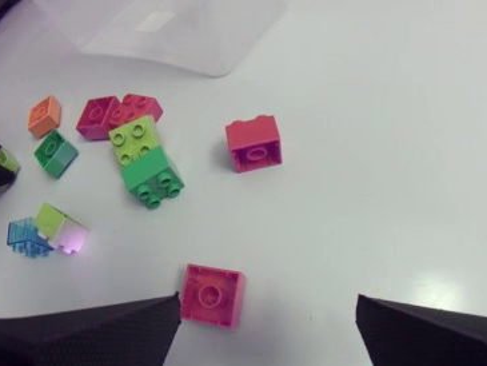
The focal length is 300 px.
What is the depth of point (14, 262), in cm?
20.0
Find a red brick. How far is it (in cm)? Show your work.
Pixel: (214, 294)
Edges: (206, 323), (215, 268)
Size in the image = √((215 − 206)² + (323 − 268)²) = 56 px
Actual size ≈ 3.2 cm
Distance from the camera = focal length × actual size ÷ size in the image = 300 × 3.2 ÷ 56 = 17.1 cm
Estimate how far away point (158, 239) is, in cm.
19.5
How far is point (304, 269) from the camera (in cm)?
18.2
